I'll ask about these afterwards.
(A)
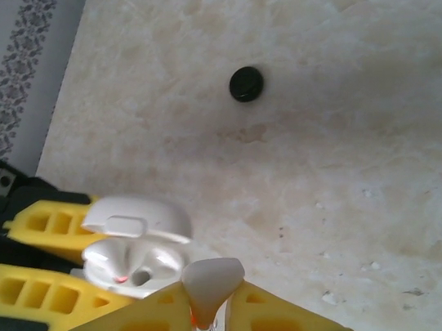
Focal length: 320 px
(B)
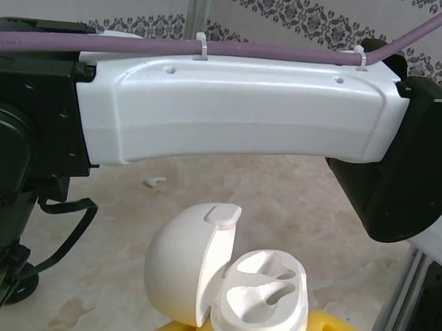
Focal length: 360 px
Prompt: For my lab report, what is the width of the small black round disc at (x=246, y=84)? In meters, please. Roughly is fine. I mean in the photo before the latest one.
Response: About 0.05 metres.

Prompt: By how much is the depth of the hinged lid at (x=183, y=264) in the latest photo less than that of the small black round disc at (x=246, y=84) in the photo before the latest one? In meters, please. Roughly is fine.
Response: 0.36 metres.

